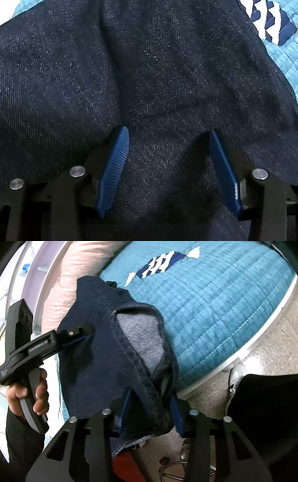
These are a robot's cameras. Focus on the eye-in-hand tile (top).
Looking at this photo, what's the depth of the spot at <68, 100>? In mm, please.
Around 128 mm.
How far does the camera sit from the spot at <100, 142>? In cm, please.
12.6 cm.
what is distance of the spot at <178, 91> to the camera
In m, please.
Its depth is about 0.135 m.
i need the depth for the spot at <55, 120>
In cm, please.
I'd estimate 12.3 cm.
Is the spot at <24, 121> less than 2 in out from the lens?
No
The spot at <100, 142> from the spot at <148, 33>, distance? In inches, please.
3.1 in
